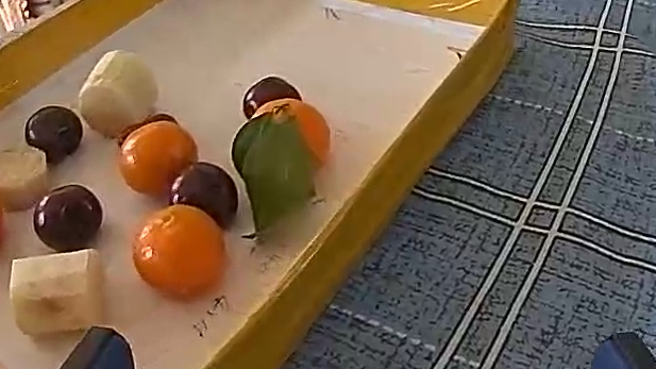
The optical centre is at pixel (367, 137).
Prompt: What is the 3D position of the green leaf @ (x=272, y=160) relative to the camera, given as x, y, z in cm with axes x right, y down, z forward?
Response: [-3.4, 0.1, 25.5]

